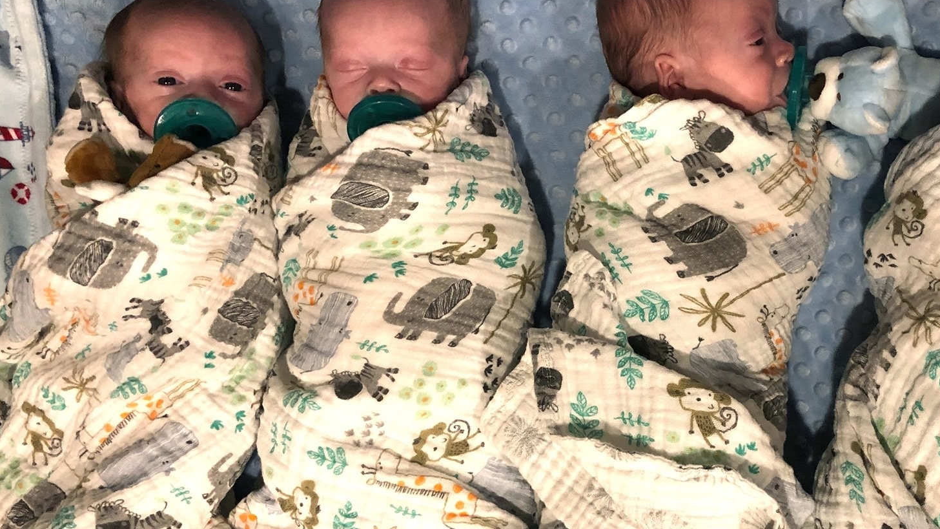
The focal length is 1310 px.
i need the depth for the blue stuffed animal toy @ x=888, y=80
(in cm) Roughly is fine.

68cm.

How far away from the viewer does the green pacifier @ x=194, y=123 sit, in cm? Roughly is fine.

71cm.

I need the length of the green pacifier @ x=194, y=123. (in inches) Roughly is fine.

2in.

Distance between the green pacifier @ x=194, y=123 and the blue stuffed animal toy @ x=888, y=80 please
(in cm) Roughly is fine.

37cm.

